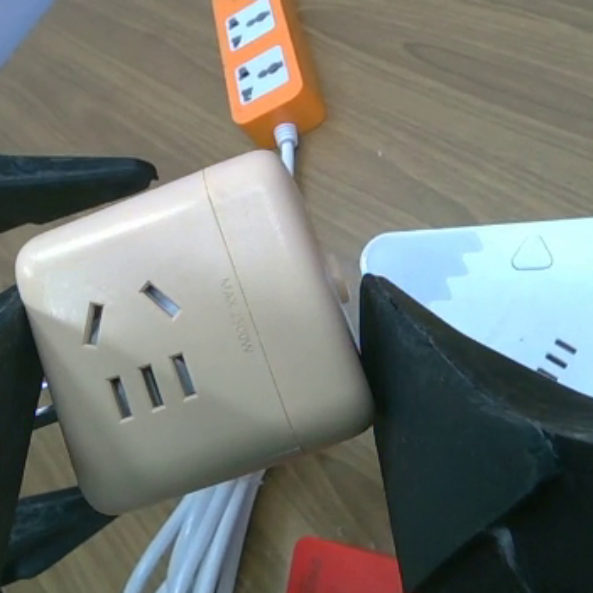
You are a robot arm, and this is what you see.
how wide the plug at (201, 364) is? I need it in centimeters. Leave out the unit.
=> 6
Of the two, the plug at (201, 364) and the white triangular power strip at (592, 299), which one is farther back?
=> white triangular power strip
